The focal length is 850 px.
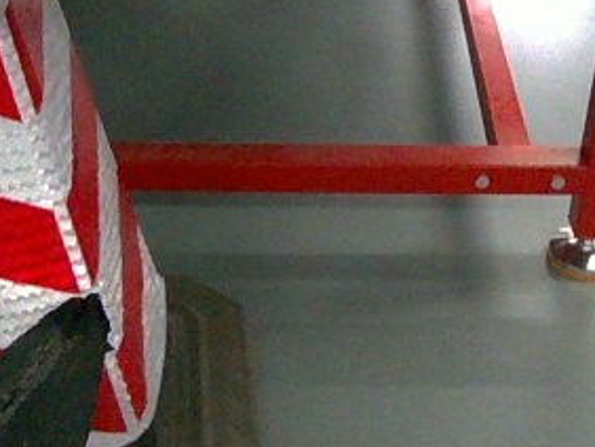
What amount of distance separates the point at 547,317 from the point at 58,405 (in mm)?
857

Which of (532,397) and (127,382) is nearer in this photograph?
(127,382)

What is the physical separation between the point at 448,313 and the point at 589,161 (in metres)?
0.219

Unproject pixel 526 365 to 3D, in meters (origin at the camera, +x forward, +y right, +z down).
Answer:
(0.844, 0.227, 0.140)

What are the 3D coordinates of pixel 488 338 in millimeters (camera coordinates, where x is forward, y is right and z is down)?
(876, 197, 117)

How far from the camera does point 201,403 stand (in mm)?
790

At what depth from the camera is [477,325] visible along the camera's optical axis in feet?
2.924

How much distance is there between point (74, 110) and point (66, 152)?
0.045 meters

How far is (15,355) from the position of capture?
3.57 inches

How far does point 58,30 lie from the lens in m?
0.591

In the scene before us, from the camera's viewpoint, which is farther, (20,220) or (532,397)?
(532,397)

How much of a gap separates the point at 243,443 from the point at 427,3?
107.4cm

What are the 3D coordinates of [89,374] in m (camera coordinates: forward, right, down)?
(0.100, -0.023, 0.017)

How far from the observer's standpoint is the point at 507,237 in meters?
1.002

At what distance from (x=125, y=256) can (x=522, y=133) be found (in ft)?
1.566

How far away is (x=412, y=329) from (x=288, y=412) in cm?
16.2

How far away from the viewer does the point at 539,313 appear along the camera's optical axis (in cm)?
90.0

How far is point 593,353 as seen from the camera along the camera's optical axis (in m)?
0.849

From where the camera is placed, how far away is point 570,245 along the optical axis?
37.03 inches

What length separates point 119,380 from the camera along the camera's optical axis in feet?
2.102
